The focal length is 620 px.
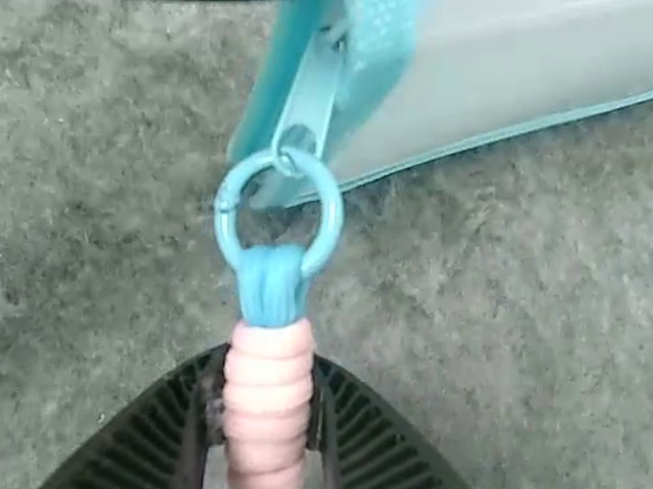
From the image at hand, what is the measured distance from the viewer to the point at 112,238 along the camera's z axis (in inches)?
7.77

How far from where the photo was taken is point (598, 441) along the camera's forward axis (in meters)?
0.221

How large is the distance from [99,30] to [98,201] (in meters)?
0.059

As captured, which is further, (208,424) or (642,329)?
(642,329)

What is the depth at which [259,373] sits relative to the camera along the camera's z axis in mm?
118

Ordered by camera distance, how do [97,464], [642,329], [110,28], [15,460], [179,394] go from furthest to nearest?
[642,329]
[110,28]
[15,460]
[179,394]
[97,464]

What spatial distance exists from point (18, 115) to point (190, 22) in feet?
0.213

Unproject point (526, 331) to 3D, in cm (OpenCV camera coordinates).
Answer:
(7.2, 3.1, 22.3)

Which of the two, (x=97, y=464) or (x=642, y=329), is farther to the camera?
(x=642, y=329)

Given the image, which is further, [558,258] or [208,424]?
[558,258]

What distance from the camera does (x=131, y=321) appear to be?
19.3 cm

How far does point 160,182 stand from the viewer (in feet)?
0.671

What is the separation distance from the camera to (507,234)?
0.229m

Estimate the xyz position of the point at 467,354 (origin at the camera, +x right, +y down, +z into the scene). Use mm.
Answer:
(49, 38, 217)

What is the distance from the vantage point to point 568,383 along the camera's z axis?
22.2 centimetres

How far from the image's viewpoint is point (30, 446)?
18.0 centimetres

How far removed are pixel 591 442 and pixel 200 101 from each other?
0.181 metres

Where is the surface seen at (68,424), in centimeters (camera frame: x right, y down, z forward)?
(-7.8, 5.4, 18.3)

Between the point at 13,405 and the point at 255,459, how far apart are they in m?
0.102

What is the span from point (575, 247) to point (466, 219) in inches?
1.73

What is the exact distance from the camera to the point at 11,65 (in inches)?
7.94

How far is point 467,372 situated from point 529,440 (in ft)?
0.104

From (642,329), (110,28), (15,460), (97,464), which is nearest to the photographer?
(97,464)
